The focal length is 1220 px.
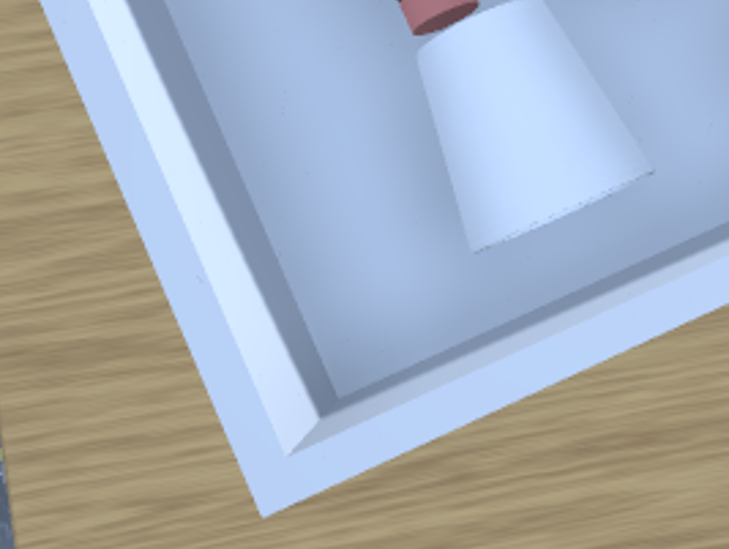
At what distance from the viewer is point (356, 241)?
512mm

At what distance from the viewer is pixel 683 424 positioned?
0.507 meters

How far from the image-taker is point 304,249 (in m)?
0.513

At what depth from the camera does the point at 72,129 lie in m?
0.521
